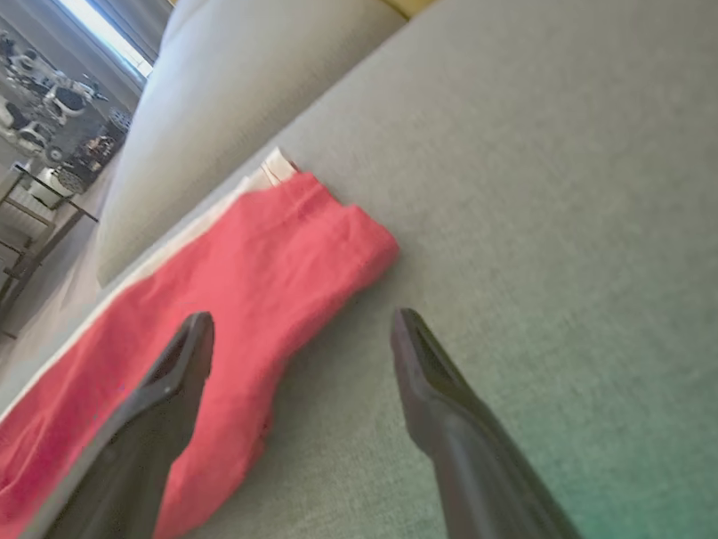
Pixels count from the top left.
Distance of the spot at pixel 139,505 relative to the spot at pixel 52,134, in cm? 365.0 cm
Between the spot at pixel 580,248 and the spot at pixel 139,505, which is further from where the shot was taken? The spot at pixel 580,248
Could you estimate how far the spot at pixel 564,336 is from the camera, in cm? 13.0 cm
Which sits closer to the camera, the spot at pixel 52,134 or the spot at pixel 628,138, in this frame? The spot at pixel 628,138
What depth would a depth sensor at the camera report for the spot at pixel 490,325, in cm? 14.3 cm
